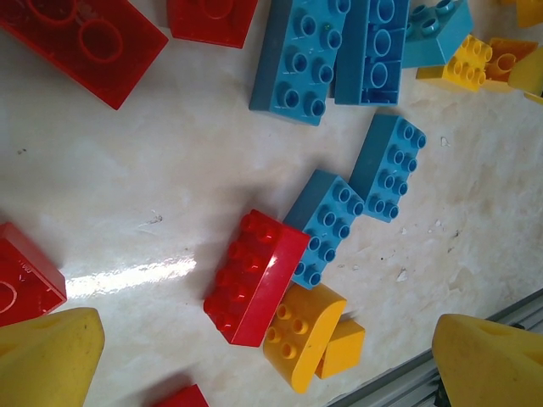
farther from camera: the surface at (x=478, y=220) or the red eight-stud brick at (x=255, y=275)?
the surface at (x=478, y=220)
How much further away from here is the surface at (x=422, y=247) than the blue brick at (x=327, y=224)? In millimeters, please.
101 mm
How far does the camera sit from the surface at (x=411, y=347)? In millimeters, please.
327 mm
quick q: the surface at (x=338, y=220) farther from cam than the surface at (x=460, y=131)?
no
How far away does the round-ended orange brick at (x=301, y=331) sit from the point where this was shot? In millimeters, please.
191 mm
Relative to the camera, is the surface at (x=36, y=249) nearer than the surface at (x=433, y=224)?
yes
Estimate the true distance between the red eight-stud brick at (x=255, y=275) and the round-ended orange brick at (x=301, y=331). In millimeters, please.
54 mm
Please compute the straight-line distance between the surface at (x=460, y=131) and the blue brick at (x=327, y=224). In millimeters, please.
169 mm
